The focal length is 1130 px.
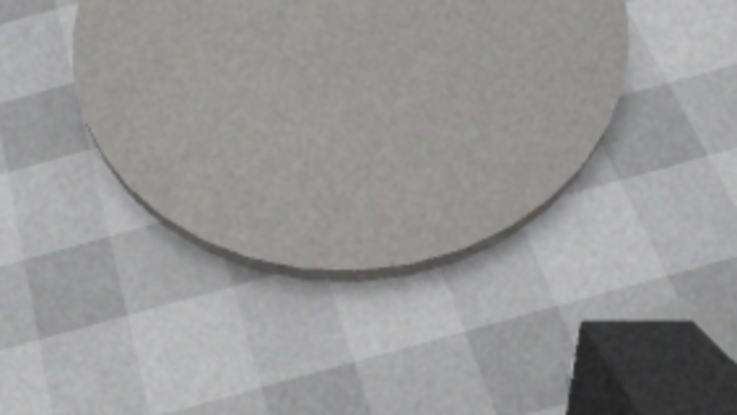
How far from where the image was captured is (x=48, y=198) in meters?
0.171

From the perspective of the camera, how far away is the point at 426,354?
16.0 cm

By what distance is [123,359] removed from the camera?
6.25 inches

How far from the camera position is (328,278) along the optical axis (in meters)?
0.164

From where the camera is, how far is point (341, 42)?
17.9 centimetres

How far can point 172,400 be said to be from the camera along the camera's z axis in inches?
6.15

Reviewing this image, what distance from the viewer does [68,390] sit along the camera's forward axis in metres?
0.156

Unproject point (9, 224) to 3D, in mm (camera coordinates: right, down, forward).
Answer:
(-55, 3, 168)

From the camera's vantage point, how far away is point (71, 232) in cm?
16.8

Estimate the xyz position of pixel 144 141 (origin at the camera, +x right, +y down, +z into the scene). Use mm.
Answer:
(-34, -10, 171)

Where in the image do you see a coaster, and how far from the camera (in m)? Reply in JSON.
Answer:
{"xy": [351, 50], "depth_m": 0.179}
